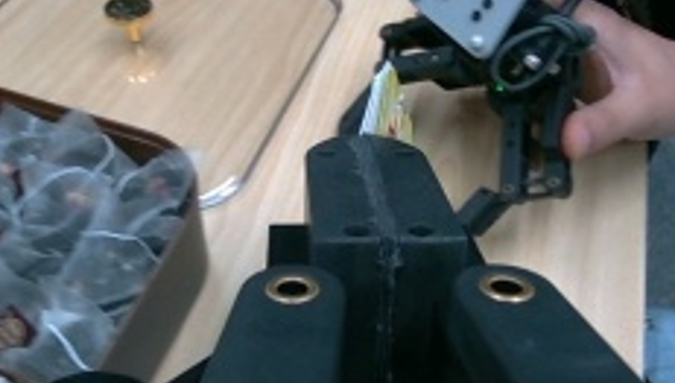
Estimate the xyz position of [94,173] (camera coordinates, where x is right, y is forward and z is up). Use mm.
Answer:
(-112, 288, 8)

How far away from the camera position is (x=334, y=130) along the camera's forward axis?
408 millimetres

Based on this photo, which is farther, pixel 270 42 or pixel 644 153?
pixel 270 42

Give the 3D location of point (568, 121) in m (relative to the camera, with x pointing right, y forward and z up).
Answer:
(0.114, 0.319, 0.035)

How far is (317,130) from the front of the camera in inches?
16.03

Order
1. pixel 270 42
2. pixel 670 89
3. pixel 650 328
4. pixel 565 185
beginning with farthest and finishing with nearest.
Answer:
pixel 270 42 > pixel 650 328 > pixel 670 89 > pixel 565 185

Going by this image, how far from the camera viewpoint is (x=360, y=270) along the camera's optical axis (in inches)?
3.45

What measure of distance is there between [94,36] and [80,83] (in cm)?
5.2

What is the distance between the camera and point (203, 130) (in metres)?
0.400

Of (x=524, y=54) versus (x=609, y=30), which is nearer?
(x=524, y=54)

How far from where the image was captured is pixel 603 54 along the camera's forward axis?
1.119 feet

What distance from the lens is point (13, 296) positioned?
0.247 meters

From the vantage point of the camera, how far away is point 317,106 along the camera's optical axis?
1.380 feet

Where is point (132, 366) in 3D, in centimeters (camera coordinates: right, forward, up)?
(-8.7, 26.2, -7.4)

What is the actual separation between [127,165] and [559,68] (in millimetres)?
211

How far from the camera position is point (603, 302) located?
1.105ft

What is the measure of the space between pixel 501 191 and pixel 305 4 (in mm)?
248

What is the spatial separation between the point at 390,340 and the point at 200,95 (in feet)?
1.166

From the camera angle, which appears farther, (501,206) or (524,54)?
(501,206)

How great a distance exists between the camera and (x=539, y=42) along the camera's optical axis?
0.950 ft

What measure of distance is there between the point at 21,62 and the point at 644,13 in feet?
1.299

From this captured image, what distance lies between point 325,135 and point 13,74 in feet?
0.718

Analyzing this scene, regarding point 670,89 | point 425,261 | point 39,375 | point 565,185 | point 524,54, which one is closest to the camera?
point 425,261
